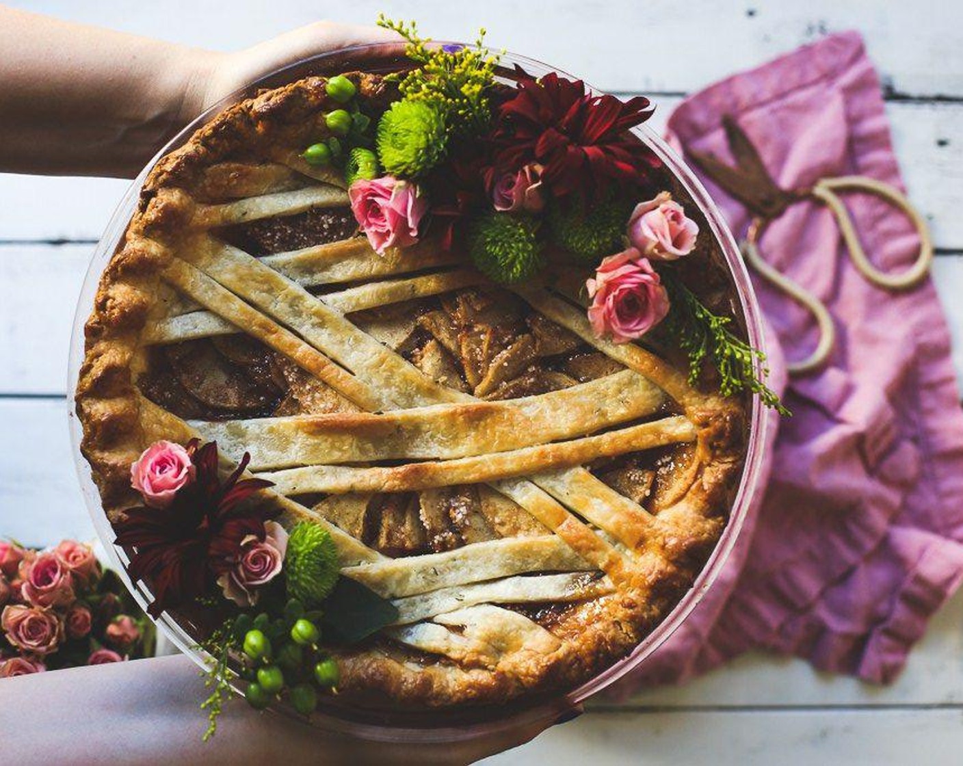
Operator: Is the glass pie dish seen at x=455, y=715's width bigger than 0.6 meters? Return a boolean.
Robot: False
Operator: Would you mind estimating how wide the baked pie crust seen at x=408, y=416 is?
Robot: 0.261 meters, roughly.
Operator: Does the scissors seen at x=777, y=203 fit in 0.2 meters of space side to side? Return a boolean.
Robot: True
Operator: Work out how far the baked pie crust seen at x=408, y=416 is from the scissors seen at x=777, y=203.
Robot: About 0.272 meters.
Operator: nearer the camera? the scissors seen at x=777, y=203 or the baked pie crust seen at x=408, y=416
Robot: Looks like the baked pie crust.
